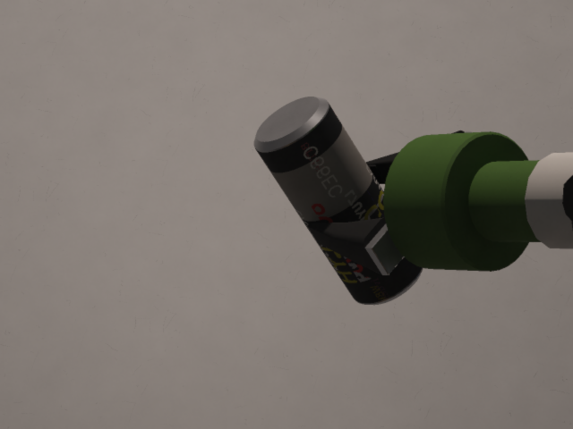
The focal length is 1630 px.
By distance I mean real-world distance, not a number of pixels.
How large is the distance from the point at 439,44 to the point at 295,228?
1.186 feet

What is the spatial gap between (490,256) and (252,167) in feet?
4.17

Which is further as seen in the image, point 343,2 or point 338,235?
point 343,2

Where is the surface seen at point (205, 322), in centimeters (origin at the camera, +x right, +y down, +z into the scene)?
(-10.3, 13.7, 206.5)

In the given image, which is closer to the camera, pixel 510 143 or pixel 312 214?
pixel 510 143

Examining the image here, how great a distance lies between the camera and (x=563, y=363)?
2.05 meters

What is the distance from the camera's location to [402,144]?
220.3 centimetres

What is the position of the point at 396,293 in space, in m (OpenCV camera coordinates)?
(0.069, 0.050, 1.025)

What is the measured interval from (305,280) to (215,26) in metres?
0.42

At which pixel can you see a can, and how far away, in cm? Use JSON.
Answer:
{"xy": [329, 187], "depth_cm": 99.0}

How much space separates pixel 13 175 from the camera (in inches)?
85.15

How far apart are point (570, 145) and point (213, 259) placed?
20.26 inches

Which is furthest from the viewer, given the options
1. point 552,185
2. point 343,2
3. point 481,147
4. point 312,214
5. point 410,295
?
point 343,2

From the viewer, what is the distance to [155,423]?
6.548 feet

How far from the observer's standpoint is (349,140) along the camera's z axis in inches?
39.37

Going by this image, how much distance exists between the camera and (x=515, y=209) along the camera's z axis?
34.60 inches

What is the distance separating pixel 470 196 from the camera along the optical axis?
90.5cm

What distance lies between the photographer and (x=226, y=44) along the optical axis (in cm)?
227.6
